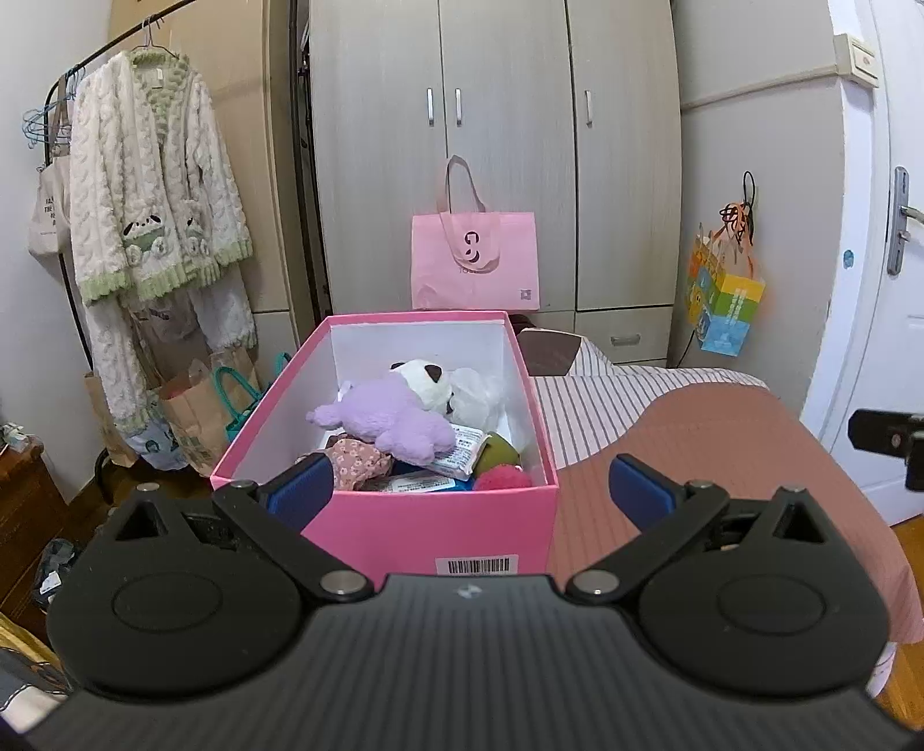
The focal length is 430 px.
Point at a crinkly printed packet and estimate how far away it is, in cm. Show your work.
Pixel: (462, 454)
Edges: (445, 476), (470, 427)
Size in the image = √((470 − 445)² + (476 − 427)²) = 55 px
Actual size ≈ 4.5 cm
Depth = focal length × actual size / size in the image = 430 × 4.5 / 55 = 35.2 cm
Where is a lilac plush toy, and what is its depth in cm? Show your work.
Pixel: (392, 421)
Edges: (343, 394), (455, 439)
Size in the image = √((455 − 343)² + (439 − 394)²) = 121 px
Actual size ≈ 9.9 cm
Depth = focal length × actual size / size in the image = 430 × 9.9 / 121 = 35.2 cm
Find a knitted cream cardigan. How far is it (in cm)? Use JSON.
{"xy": [153, 179], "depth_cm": 75.3}
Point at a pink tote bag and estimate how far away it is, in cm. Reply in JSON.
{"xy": [474, 260], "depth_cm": 104.0}
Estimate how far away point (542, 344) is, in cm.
71.1
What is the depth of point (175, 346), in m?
1.265
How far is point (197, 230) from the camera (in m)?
0.946
